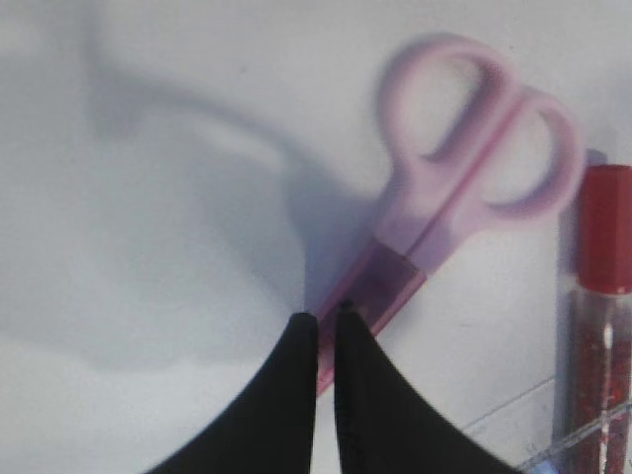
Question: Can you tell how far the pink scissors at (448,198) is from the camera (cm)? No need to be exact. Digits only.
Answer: 13

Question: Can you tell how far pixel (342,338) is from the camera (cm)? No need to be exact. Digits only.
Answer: 10

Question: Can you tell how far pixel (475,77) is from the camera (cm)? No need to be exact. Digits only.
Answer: 12

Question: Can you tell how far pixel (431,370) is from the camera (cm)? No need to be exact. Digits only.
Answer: 14

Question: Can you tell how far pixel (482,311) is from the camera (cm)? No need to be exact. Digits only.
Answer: 14

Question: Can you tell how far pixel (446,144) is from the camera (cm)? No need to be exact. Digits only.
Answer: 12

